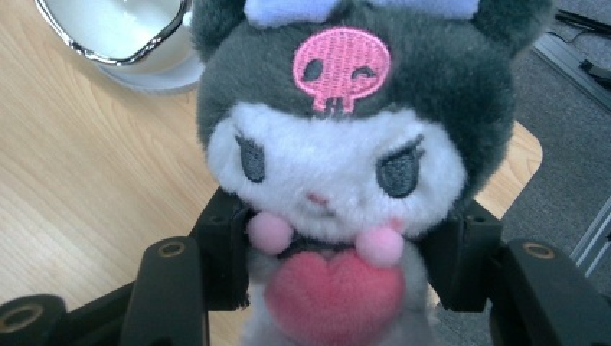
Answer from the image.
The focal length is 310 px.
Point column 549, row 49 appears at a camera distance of 1.246 m.
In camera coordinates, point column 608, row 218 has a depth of 1.189 m.
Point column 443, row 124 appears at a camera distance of 0.065 m.
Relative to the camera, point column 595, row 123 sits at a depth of 1.224 m.
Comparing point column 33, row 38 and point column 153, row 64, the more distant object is point column 33, row 38.
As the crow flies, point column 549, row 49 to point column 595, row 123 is 0.341 m.
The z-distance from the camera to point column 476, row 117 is 0.063 m.
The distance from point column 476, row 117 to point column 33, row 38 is 0.412 m.
